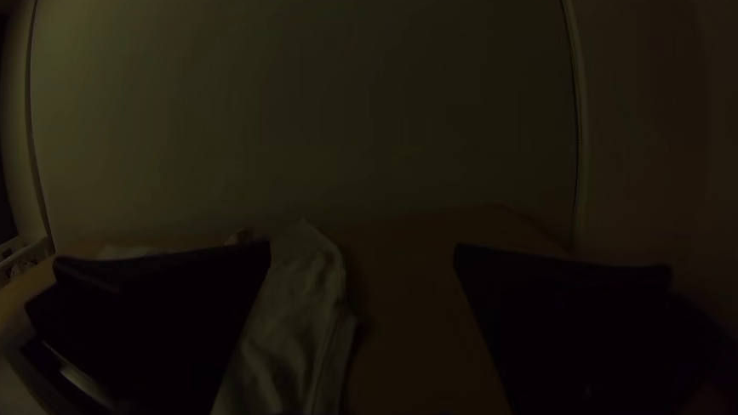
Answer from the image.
which farther the surface at (x=258, y=144) vs the shirt at (x=297, y=322): the surface at (x=258, y=144)
the shirt at (x=297, y=322) to the surface at (x=474, y=53) dist: 567 millimeters
sensor-to-surface at (x=391, y=210) distance: 601 millimeters
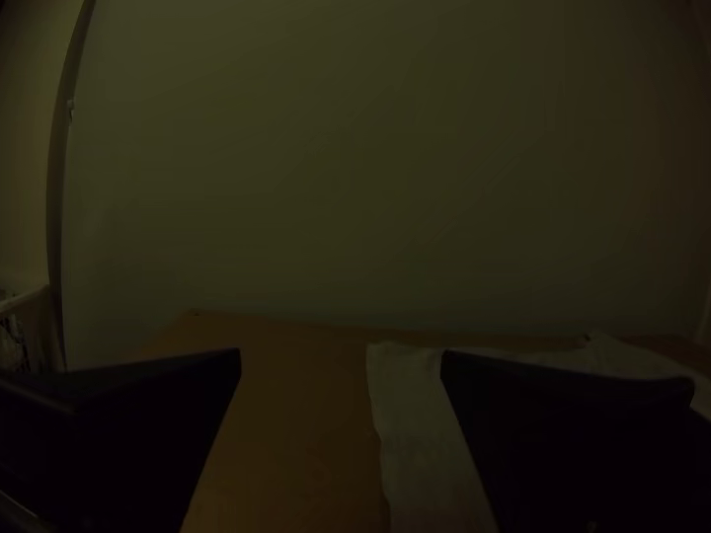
which farther the surface at (x=253, y=257) vs the shirt at (x=422, y=434): the surface at (x=253, y=257)
the surface at (x=228, y=413) to the shirt at (x=422, y=434) dist: 185 millimeters
sensor-to-surface at (x=529, y=62) distance: 514 millimeters
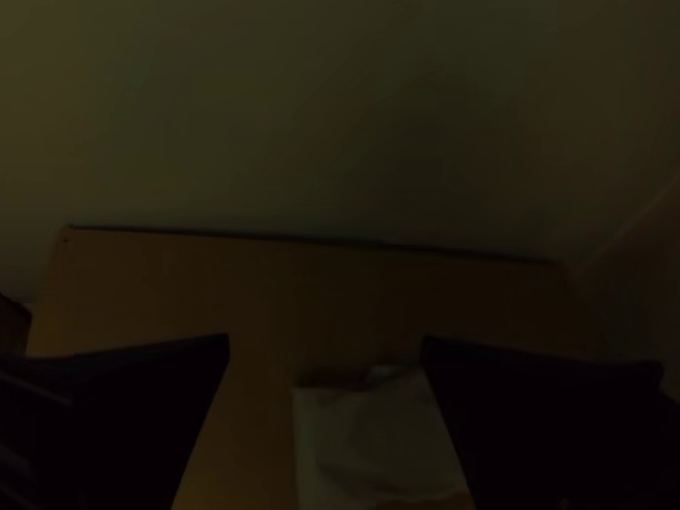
which farther the surface at (x=80, y=110) vs the surface at (x=529, y=144): the surface at (x=529, y=144)
the surface at (x=156, y=187) to the t-shirt at (x=374, y=434) dist: 471 millimeters
sensor-to-t-shirt at (x=374, y=434) distance: 399 millimeters
